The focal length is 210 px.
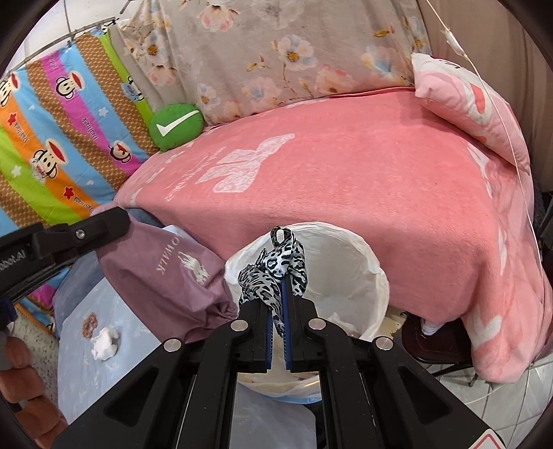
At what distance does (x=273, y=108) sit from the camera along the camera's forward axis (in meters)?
0.924

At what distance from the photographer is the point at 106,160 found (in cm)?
84.0

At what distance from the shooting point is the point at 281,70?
28.27 inches

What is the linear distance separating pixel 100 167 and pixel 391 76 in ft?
4.632

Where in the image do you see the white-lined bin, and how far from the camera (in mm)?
[377, 276], 233 mm

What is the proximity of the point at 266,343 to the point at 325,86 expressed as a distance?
0.935 metres

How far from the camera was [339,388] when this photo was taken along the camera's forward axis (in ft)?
0.159

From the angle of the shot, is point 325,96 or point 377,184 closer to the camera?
point 377,184

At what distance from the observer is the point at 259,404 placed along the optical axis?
191 mm

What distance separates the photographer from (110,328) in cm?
33.6

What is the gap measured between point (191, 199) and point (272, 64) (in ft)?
2.264

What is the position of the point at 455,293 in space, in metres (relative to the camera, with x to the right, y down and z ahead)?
(0.285, 0.098, 0.247)

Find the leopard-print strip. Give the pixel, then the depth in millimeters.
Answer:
(277, 266), 122 millimeters

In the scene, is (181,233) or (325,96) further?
(325,96)

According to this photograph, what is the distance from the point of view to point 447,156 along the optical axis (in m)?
0.292

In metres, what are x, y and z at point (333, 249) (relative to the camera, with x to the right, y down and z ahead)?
(0.089, 0.028, 0.333)

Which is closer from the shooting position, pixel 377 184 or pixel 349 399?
pixel 349 399

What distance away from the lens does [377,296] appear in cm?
22.0

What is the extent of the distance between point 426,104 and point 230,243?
1.885 feet
